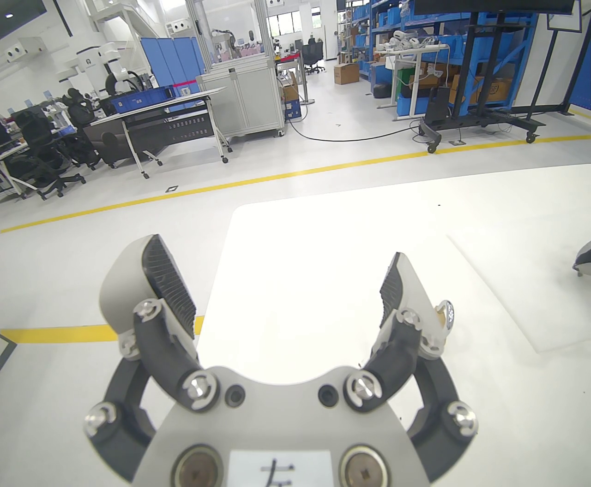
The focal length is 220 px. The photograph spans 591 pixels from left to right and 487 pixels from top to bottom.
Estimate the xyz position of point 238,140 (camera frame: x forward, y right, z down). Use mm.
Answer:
(3168, -708, -1489)

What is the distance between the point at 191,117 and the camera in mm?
2487

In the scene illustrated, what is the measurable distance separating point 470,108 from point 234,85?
2.73 metres

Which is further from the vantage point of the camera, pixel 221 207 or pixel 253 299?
pixel 221 207

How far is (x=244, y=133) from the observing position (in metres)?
3.10

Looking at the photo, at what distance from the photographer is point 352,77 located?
5.26 m

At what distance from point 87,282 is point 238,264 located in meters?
1.70

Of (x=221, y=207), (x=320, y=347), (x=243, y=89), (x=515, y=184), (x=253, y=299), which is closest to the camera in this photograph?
(x=320, y=347)

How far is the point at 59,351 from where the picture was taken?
1.10 meters

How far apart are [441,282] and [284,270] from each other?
0.742ft

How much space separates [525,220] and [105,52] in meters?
4.17

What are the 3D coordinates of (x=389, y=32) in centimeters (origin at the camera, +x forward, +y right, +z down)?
(369.2, 185.3, -381.2)

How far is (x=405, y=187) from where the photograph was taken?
462 millimetres

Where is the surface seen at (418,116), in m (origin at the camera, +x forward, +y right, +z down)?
(2.740, 1.683, -1.633)

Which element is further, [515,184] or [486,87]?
[486,87]

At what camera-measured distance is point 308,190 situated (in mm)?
1895

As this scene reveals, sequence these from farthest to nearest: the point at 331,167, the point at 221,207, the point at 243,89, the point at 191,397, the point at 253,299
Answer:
the point at 243,89
the point at 331,167
the point at 221,207
the point at 253,299
the point at 191,397

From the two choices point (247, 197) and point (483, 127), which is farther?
point (483, 127)

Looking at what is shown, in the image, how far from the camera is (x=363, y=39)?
15.748 ft

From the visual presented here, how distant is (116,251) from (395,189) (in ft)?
6.50

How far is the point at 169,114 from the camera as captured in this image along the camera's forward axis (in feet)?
7.99

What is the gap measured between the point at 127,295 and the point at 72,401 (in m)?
1.43

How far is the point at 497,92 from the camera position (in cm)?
217.5
